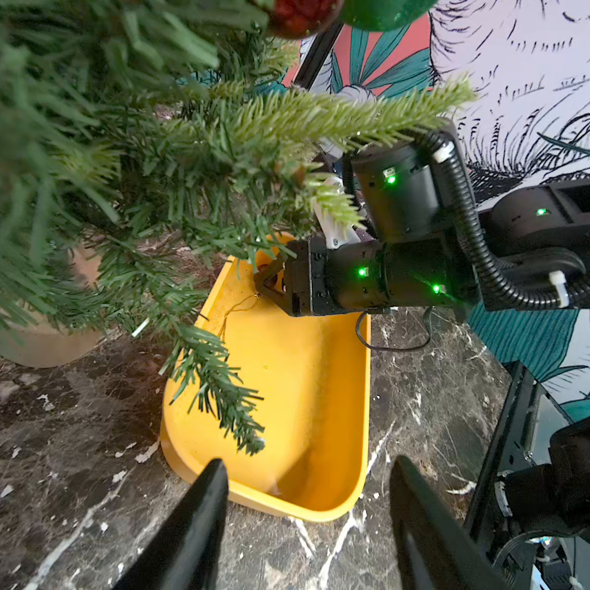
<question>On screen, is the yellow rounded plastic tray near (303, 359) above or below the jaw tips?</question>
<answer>Above.</answer>
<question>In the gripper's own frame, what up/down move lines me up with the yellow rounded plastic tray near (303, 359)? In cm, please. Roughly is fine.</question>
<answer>15 centimetres down.</answer>
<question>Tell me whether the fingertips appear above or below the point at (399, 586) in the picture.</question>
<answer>Above.</answer>
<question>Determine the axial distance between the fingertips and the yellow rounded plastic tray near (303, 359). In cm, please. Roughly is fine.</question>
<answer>23 centimetres forward.</answer>
